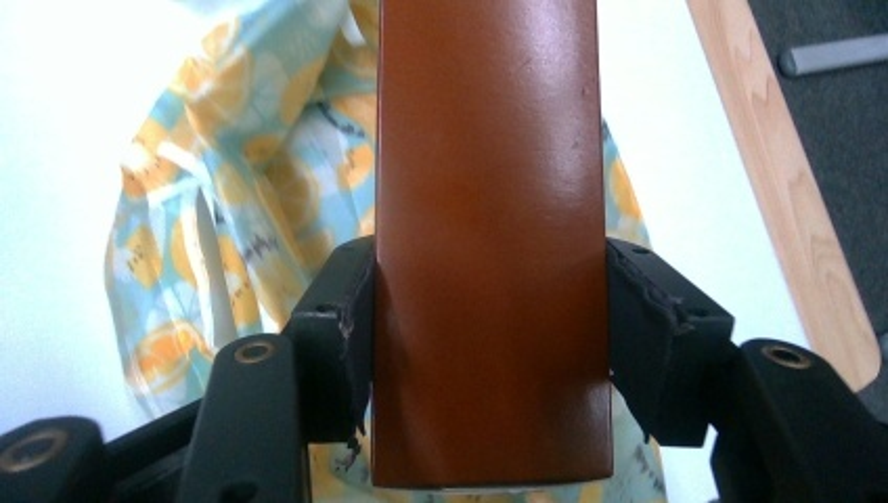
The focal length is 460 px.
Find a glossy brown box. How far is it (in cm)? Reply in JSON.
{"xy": [491, 386], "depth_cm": 8.7}
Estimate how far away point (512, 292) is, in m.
0.09
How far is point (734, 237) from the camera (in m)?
0.31
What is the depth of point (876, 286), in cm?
110.4
